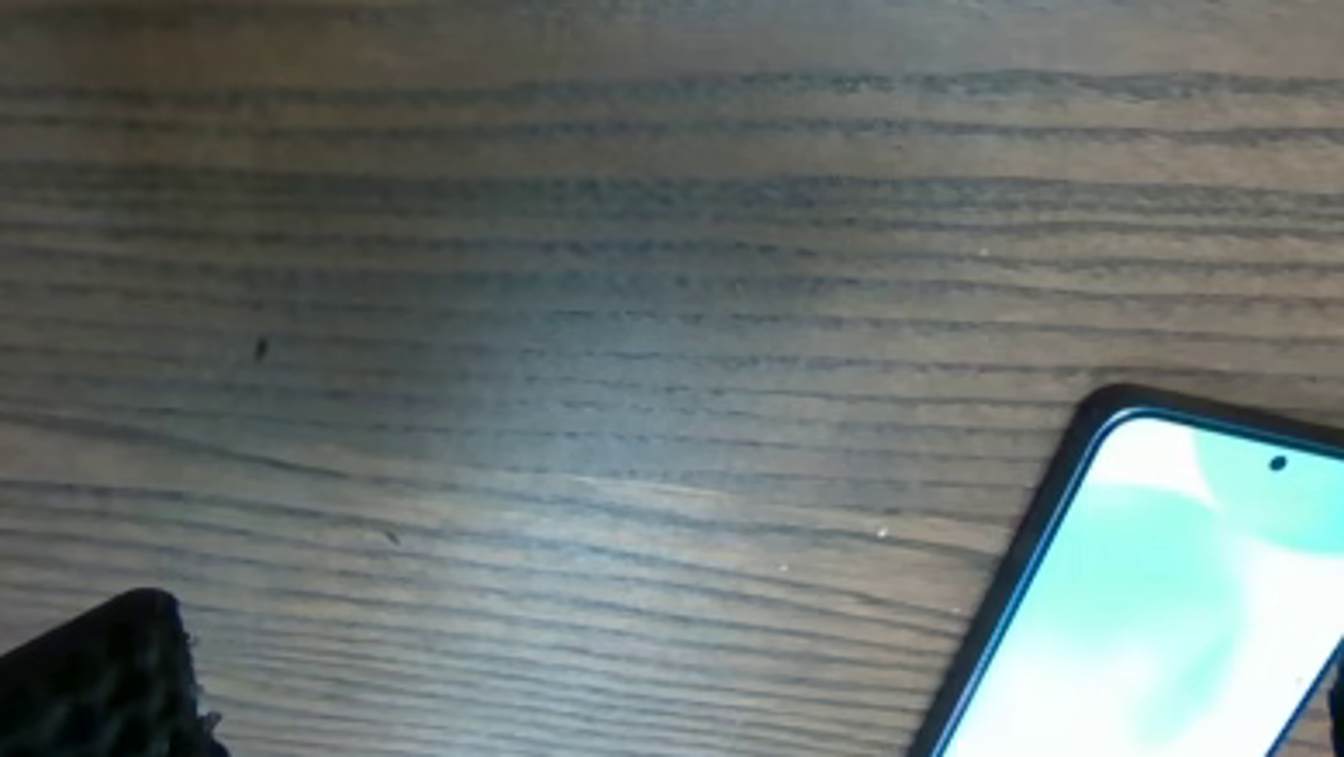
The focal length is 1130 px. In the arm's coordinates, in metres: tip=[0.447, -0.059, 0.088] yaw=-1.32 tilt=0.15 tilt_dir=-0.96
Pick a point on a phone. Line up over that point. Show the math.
Phone: at (1224, 516)
Where the gripper would land: (649, 241)
Error right in the image: about 0.107 m
Error up in the image: about -0.057 m
Image right, in the arm's axes = (cos(yaw), sin(yaw)) = (cos(-1.32), sin(-1.32)) = (0.248, -0.969)
Image up, in the arm's axes = (-sin(yaw), cos(yaw)) = (0.969, 0.248)
Move = error right * image right + error up * image up = 0.107 * (0.248, -0.969) + (-0.057) * (0.969, 0.248) = (-0.029, -0.118) m
Goal = tip + move = (0.447, -0.059) + (-0.029, -0.118) = (0.418, -0.177) m
Distance to move = sqrt((-0.029)^2 + (-0.118)^2) = 0.122 m
Lined up before the move (within 0.02 m)? 0.122 >= 0.02, so no
